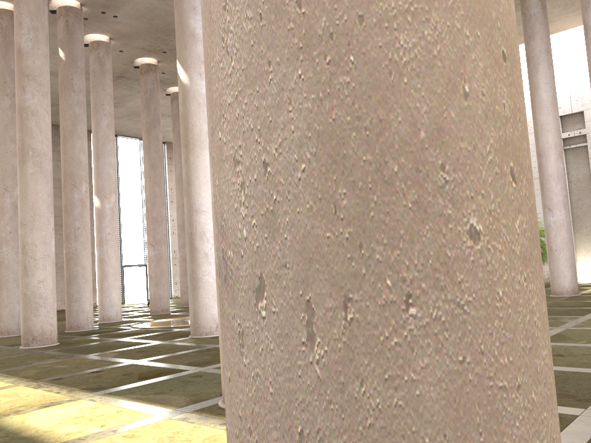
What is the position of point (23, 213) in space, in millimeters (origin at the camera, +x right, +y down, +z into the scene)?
(-6631, -188, 13357)

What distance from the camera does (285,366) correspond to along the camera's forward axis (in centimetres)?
107

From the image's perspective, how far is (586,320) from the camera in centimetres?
1100

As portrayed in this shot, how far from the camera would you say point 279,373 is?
108cm

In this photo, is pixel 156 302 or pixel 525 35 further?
pixel 156 302

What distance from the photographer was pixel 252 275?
1138 mm

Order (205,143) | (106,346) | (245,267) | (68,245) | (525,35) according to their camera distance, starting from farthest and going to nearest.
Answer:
(525,35) > (68,245) > (205,143) > (106,346) > (245,267)

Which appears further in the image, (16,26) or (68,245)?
(68,245)

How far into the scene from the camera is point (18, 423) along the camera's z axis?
5.95 m

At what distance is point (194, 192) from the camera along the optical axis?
13.1 meters

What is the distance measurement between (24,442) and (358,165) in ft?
17.8

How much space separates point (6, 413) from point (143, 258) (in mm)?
29145

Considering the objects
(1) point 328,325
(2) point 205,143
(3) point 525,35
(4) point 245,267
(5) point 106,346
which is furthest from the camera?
(3) point 525,35

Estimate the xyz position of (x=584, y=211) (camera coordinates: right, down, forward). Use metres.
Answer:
(12.52, -0.41, 23.53)

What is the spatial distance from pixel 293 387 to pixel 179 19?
1387cm

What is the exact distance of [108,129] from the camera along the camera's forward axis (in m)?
20.0

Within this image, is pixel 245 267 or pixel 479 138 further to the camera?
pixel 245 267

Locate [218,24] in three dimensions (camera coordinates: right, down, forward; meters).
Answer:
(-0.18, -0.45, 1.25)

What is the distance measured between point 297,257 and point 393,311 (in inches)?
8.3

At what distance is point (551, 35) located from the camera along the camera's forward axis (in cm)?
2456

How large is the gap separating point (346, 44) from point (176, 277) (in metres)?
36.4

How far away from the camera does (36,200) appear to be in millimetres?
13396

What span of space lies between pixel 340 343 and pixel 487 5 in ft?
2.49
